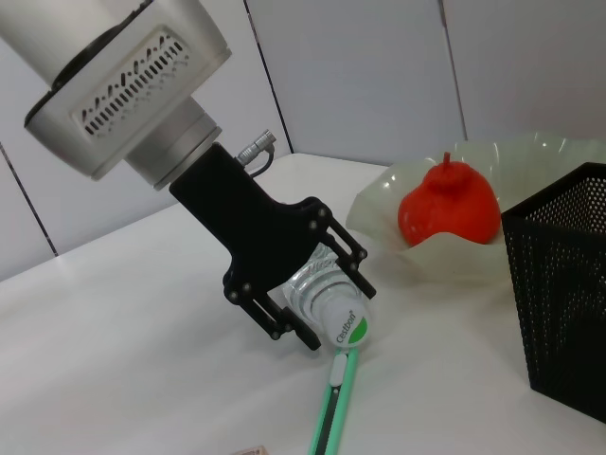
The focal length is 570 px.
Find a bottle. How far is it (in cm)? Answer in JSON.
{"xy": [323, 296], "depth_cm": 39.0}
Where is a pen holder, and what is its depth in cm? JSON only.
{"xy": [554, 231], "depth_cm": 26.5}
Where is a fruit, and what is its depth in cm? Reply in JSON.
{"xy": [453, 201], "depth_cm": 47.7}
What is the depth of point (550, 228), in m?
0.27
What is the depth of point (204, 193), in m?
0.34
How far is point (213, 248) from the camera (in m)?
0.67
